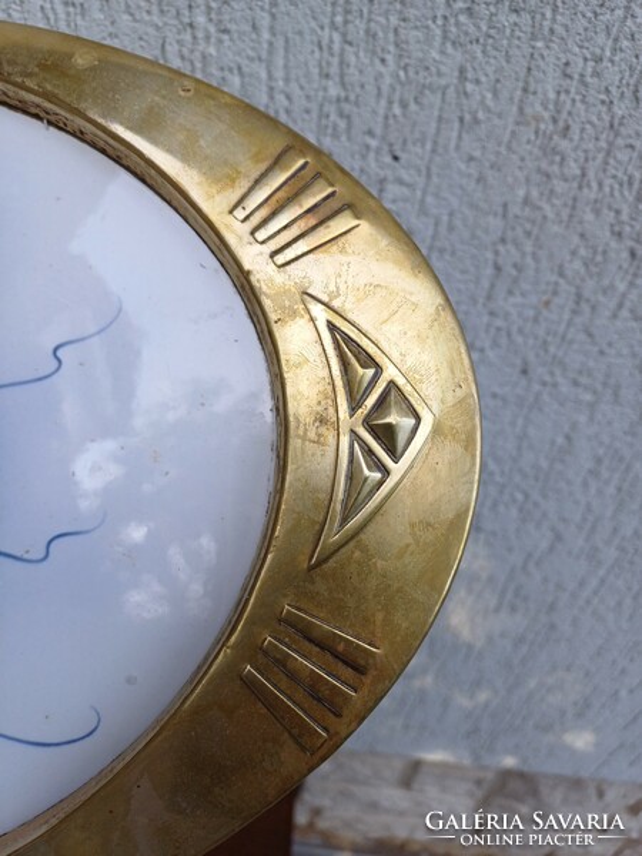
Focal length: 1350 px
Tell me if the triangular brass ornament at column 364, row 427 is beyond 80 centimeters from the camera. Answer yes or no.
no

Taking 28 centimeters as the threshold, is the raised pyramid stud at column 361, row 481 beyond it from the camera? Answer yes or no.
yes

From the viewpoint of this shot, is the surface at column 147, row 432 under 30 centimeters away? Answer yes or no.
no

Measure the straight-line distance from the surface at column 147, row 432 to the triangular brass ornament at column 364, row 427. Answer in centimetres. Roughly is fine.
6

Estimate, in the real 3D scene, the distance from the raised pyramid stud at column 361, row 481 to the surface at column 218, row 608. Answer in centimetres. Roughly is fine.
6

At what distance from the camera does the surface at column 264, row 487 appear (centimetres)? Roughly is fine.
39

